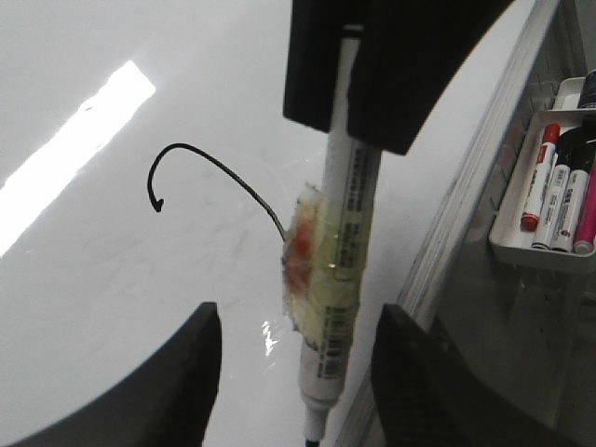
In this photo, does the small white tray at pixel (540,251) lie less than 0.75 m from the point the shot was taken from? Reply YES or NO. YES
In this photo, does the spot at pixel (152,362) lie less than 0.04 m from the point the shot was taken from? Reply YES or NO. NO
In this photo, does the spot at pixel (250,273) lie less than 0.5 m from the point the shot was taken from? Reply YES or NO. YES
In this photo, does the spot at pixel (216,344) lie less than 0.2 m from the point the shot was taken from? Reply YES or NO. YES
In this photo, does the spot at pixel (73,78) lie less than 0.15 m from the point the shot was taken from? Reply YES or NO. NO
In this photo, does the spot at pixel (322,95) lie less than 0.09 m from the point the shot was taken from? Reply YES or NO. NO
